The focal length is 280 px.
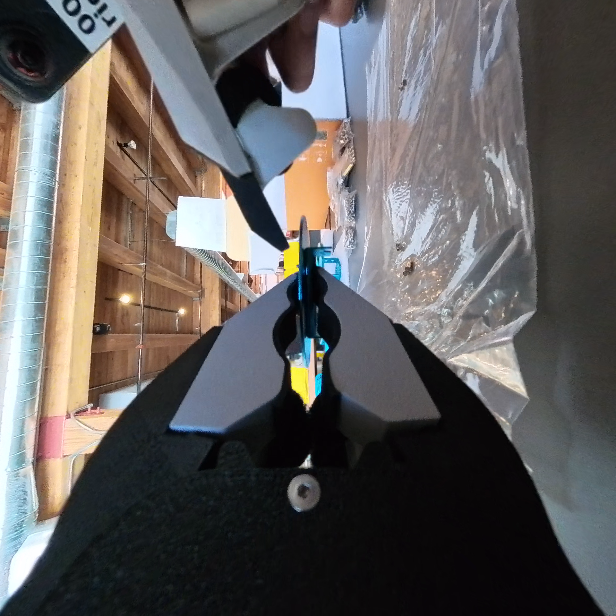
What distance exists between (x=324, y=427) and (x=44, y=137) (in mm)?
3399

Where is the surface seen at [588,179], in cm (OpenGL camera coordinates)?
(7.7, 3.5, -7.4)

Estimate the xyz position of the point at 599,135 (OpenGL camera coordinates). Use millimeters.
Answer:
(77, 46, -71)

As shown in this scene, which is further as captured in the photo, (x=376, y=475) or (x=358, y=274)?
(x=358, y=274)

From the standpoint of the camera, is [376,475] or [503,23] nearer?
[376,475]

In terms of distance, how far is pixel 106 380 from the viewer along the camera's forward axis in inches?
158.30

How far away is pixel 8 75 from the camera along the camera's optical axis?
136mm

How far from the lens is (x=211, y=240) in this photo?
1325 mm

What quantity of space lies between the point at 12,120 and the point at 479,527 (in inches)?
168.04

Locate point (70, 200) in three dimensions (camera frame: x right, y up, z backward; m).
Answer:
(-2.210, 1.008, -2.606)

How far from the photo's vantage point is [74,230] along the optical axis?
2.591 metres

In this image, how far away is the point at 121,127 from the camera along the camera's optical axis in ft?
14.395

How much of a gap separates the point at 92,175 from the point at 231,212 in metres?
2.408

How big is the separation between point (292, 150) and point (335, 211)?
25.7 centimetres

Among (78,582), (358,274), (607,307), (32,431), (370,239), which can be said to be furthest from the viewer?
(32,431)

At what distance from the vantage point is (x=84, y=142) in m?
2.669

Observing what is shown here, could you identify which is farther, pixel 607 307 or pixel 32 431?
pixel 32 431

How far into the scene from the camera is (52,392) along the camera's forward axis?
2449 mm

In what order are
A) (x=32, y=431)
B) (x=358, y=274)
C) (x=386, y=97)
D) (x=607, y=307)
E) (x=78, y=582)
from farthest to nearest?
1. (x=32, y=431)
2. (x=358, y=274)
3. (x=386, y=97)
4. (x=607, y=307)
5. (x=78, y=582)

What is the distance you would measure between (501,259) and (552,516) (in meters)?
0.087

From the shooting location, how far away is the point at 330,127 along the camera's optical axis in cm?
36.3

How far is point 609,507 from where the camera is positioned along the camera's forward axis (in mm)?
74

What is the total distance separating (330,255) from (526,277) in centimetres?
43.0
